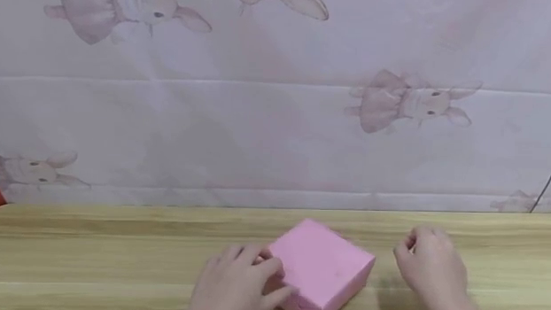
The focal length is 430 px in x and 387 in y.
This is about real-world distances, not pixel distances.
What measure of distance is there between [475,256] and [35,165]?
70.8 centimetres

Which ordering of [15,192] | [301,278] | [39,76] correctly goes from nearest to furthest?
[301,278] < [39,76] < [15,192]

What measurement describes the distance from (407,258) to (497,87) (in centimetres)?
31.9

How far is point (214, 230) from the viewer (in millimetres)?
680

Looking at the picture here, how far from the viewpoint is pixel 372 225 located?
27.36 inches

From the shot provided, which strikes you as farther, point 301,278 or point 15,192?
point 15,192

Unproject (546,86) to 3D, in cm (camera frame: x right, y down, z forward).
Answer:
(39.1, -10.7, 62.3)

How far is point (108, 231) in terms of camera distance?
2.178 ft

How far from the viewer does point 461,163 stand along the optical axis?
691 millimetres

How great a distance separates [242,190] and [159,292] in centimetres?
23.2

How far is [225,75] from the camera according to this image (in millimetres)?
603

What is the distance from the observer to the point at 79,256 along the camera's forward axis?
613 millimetres

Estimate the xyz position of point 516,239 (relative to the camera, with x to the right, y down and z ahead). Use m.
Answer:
(0.399, 0.154, 0.682)

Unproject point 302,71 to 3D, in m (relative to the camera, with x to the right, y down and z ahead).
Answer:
(0.037, -0.125, 0.606)

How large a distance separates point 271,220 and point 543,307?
422mm

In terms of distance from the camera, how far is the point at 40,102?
61.4 centimetres

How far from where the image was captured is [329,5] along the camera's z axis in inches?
21.81

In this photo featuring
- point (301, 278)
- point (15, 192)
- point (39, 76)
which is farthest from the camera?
point (15, 192)

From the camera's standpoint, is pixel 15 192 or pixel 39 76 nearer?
pixel 39 76

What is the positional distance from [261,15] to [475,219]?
506 mm

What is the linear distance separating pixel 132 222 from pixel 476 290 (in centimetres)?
53.9

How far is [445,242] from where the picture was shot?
1.585ft
